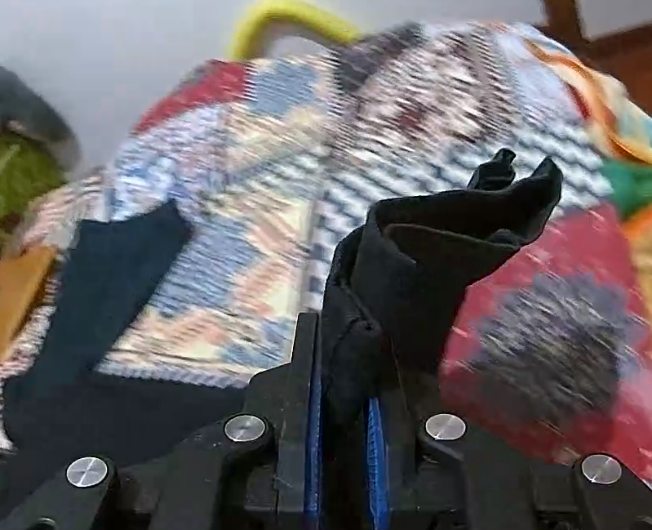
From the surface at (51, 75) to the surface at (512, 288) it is 69 inches.
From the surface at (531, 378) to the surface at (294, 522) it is 11 inches.
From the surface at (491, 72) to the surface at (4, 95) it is 64 inches.
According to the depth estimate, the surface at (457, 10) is 55 inches from the camera.
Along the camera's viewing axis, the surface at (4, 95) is 56 inches out.
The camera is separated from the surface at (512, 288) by 14 inches.
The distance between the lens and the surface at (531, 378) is 12 inches.
